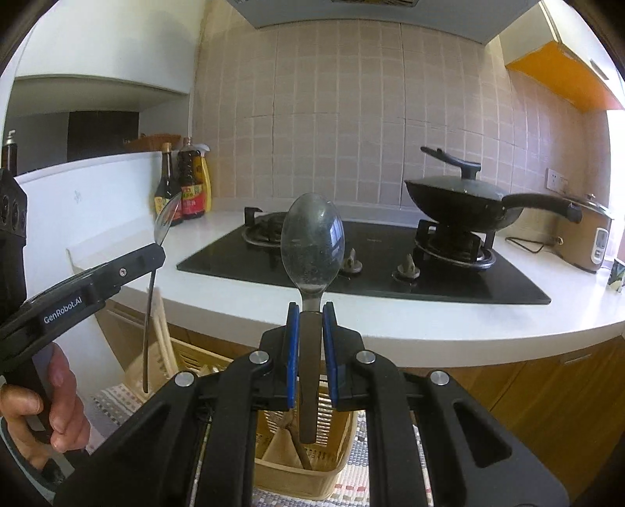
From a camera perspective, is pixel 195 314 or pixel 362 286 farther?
pixel 362 286

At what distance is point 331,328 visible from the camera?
98 mm

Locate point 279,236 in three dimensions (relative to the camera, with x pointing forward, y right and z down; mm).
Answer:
(531, -72, -38)

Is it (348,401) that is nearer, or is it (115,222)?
(348,401)

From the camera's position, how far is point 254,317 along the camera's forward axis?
0.948ft

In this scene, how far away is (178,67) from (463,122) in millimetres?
1066

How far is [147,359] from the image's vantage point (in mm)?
167

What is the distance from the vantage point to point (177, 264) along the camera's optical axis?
1.345 ft

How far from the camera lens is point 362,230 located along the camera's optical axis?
63.9 centimetres

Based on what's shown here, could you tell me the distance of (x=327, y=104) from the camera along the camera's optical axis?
2.276 ft

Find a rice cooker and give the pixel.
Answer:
(594,242)

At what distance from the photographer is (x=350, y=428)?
0.12 metres

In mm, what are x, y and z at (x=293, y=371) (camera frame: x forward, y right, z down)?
(78, -7, 42)

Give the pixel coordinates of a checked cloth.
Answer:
(363, 468)

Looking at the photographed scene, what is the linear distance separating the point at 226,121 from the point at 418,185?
72.5 cm

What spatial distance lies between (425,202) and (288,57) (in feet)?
2.29

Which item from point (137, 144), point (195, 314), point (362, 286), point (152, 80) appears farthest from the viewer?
point (137, 144)

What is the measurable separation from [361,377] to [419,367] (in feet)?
0.86

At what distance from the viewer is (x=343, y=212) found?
31.70 inches
